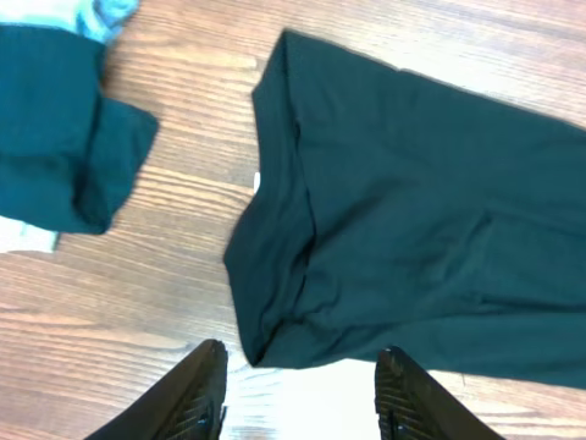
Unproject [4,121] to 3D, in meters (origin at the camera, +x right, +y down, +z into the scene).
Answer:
(-0.233, -0.080, 0.324)

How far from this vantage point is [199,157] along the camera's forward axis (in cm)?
38.5

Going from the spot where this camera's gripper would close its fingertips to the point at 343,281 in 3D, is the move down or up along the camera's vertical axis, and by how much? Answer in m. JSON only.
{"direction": "down", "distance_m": 0.026}

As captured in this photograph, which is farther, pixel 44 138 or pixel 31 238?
pixel 31 238

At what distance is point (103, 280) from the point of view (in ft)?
1.288

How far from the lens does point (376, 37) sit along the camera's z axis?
377 millimetres

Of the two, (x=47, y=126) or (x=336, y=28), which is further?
(x=336, y=28)

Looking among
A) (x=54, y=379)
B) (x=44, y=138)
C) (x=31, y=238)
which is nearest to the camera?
(x=44, y=138)

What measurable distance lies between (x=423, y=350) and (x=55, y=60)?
1.368ft

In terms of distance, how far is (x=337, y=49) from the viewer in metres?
0.373

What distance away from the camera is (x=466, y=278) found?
386 millimetres

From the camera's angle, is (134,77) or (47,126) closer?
(47,126)

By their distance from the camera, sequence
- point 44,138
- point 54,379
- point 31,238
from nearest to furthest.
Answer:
point 44,138
point 31,238
point 54,379

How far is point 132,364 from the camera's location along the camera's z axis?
0.397 metres

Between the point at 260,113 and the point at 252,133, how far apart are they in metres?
0.021

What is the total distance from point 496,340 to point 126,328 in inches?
14.48

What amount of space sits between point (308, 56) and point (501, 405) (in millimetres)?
395

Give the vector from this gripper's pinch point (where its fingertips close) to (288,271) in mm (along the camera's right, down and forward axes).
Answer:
(-6, 16, 292)

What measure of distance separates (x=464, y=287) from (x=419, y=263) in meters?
0.052

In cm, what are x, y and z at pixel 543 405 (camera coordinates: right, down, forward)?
(25.7, 18.9, 39.4)

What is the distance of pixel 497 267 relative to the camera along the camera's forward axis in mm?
386

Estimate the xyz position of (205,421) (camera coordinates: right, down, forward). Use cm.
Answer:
(-1.8, 4.2, 8.3)

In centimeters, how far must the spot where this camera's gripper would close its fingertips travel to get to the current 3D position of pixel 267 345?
30.7

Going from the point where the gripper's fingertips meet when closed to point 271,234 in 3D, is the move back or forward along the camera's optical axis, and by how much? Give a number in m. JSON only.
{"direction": "forward", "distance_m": 0.290}

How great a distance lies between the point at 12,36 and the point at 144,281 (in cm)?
23.4

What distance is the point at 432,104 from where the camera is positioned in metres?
0.376

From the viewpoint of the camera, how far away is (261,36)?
378mm
